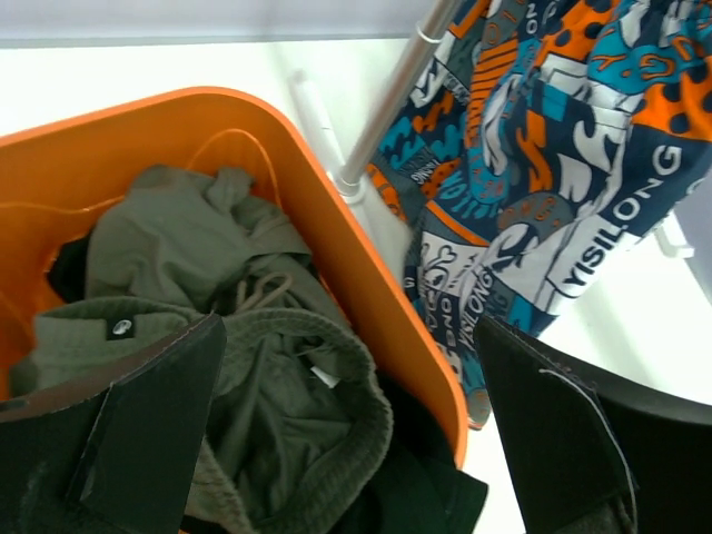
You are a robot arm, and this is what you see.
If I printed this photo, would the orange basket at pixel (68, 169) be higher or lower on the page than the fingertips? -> The orange basket at pixel (68, 169) is higher in the photo.
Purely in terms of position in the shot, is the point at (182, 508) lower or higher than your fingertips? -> In the shot, the point at (182, 508) appears lower than the fingertips.
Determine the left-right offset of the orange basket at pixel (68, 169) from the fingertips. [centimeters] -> Should be 23.8 cm left.
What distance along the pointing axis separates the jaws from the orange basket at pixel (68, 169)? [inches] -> Approximately 8.2 in.
